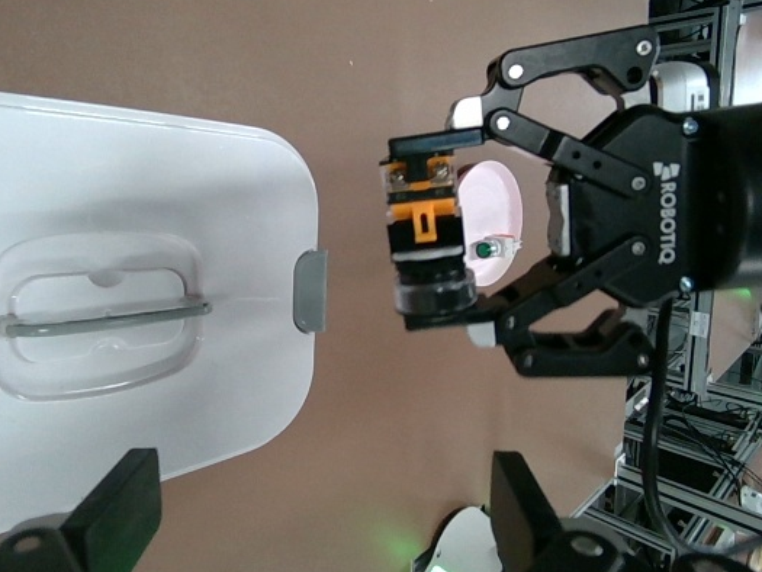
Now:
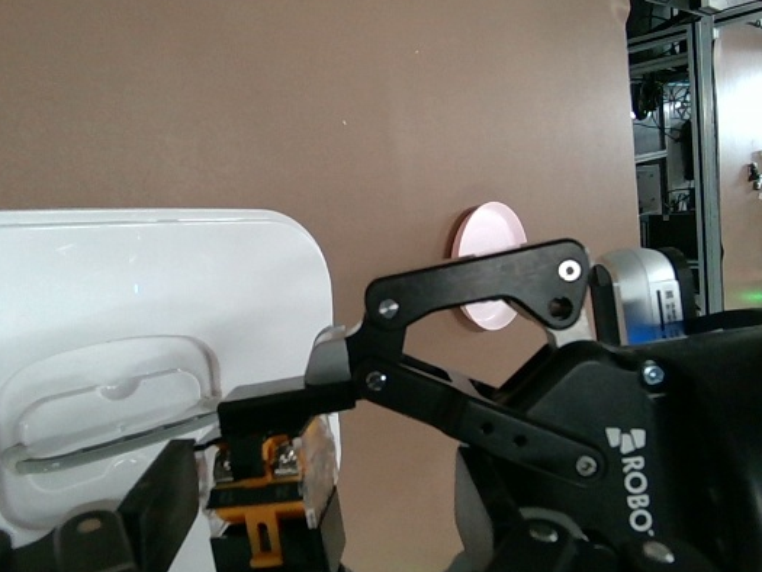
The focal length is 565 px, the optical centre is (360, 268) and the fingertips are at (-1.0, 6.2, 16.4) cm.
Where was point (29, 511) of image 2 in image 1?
[15, 377]
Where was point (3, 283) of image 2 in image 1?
[5, 162]
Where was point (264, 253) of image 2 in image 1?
[257, 169]
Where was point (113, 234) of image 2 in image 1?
[113, 130]
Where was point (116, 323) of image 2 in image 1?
[109, 215]
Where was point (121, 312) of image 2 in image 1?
[114, 206]
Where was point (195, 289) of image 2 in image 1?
[187, 194]
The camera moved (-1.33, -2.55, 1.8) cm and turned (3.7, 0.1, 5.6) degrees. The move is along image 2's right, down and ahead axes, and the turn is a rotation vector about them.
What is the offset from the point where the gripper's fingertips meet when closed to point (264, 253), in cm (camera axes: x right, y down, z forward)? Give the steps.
Match in image 1: (257, 169)
Lens distortion: small
Without the rotation = (257, 169) rotated by (-3.7, -0.1, -5.6) degrees = (250, 217)
Shift in y = 217 − 253 = -36 px
Pixels from centre = 217 − 268 = -51 px
Depth = (focal length × move down − pixels from centre × move ahead) / shift = (565 × (-2.55) − (-51) × 1.8) / (-36) = (-1440.75 − (-91.8)) / (-36) = -1348.95 / (-36) = 37.5 cm
Right of the camera = (x − centre x) × depth / focal length = (264 − 360) × 37.5 / 565 = -6.4 cm
Down from the camera = (y − centre y) × depth / focal length = (253 − 268) × 37.5 / 565 = -1.0 cm
Offset = (right, down, depth) − fingertips = (-6.4, -1.0, 37.5) − (-1.0, 6.2, 16.4) = (-5.4, -7.2, 21.1) cm
Between the fingers? no
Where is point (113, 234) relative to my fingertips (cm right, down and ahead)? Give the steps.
Match in image 1: (113, 130)
Lens distortion: small
Without the rotation = (113, 130) rotated by (-3.7, -0.1, -5.6) degrees = (104, 192)
Shift in y = 192 − 234 = -42 px
Pixels from centre = 192 − 268 = -76 px
Depth = (focal length × move down − pixels from centre × move ahead) / shift = (565 × (-2.55) − (-76) × 1.8) / (-42) = (-1440.75 − (-136.8)) / (-42) = -1303.95 / (-42) = 31.0 cm
Right of the camera = (x − centre x) × depth / focal length = (113 − 360) × 31.0 / 565 = -13.6 cm
Down from the camera = (y − centre y) × depth / focal length = (234 − 268) × 31.0 / 565 = -1.9 cm
Offset = (right, down, depth) − fingertips = (-13.6, -1.9, 31.0) − (-1.0, 6.2, 16.4) = (-12.6, -8.1, 14.6) cm
Between the fingers? no
